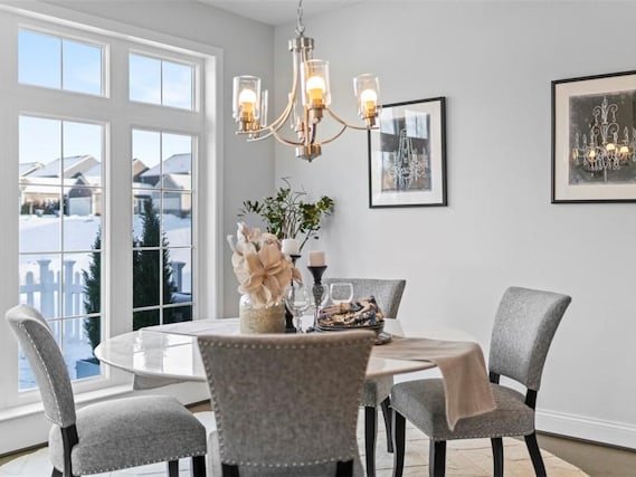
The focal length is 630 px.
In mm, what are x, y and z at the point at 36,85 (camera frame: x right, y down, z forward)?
(-1584, -861, 3559)

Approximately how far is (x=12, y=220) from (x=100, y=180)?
1.99 feet

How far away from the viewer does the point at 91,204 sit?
386 centimetres

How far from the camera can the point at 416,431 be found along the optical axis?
369 centimetres

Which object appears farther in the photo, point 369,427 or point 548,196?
point 548,196

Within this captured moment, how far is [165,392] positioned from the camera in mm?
4112

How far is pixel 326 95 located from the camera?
235 cm

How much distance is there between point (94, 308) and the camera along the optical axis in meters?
3.91

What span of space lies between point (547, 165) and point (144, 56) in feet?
8.67

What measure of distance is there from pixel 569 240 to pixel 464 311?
78 cm

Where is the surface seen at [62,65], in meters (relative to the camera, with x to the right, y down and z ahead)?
(-1.50, -1.02, 3.72)

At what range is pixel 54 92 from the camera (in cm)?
362

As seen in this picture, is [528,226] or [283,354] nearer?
[283,354]

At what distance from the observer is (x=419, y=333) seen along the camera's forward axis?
255 cm

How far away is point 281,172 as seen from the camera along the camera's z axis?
4.93m

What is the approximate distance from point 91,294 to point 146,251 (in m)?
0.47

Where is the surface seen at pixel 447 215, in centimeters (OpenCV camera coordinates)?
(83, -15, 403)

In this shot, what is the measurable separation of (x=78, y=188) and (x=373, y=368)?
2.54 m

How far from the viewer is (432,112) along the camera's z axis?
160 inches

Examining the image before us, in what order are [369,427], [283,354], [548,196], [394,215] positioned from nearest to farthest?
[283,354] → [369,427] → [548,196] → [394,215]

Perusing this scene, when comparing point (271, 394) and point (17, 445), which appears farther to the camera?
point (17, 445)

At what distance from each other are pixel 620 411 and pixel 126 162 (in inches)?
127

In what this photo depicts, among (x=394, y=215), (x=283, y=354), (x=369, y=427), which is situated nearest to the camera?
(x=283, y=354)
